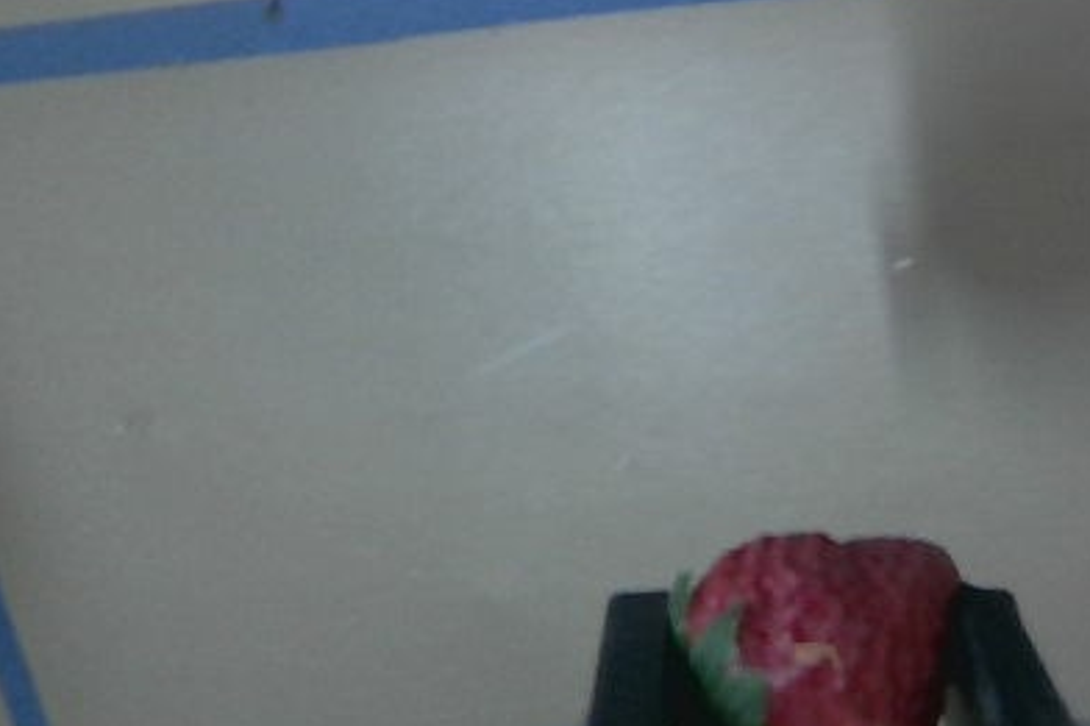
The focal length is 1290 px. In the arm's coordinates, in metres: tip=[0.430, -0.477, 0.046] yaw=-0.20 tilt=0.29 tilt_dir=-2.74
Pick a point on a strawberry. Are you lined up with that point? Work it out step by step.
Strawberry: pixel (813, 635)
Spot straight below the gripper: (808, 672)
Offset right in the picture ≈ 0.003 m
Offset up in the picture ≈ 0.015 m
Picture right, in the arm's axes = (cos(yaw), sin(yaw)) = (cos(-0.20), sin(-0.20)) = (0.980, -0.199)
Picture up, in the arm's axes = (-sin(yaw), cos(yaw)) = (0.199, 0.980)
Move = offset right × picture right + offset up × picture up = 0.003 × (0.980, -0.199) + 0.015 × (0.199, 0.980) = (0.006, 0.014) m
Goal = tip + move = (0.430, -0.477) + (0.006, 0.014) = (0.436, -0.463) m
Length of the move = √(0.006² + 0.014²) = 0.015 m
Lined up (within 0.02 m)? 0.015 < 0.02, so yes
